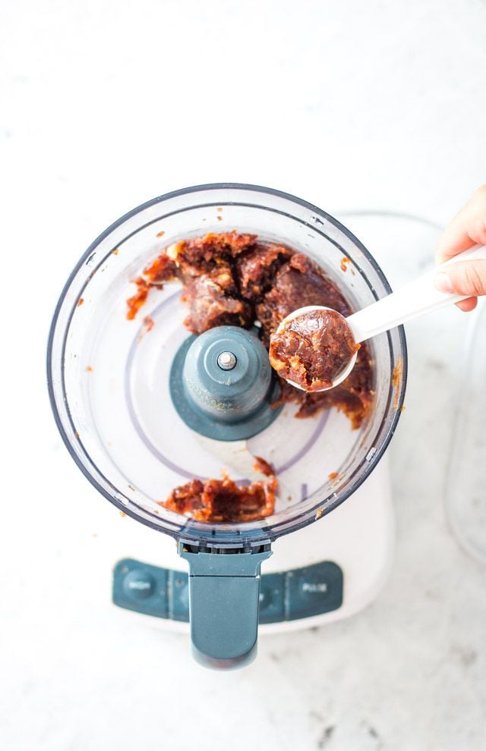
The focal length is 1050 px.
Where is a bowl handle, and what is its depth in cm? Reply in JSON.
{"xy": [224, 604], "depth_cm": 52.6}
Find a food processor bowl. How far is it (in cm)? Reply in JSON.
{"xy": [150, 422], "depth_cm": 62.2}
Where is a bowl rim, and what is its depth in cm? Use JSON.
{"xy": [262, 531], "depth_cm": 56.0}
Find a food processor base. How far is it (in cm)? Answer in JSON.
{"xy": [289, 575], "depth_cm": 61.3}
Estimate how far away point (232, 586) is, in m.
0.53
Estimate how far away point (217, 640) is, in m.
0.53
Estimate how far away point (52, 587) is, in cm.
65.6
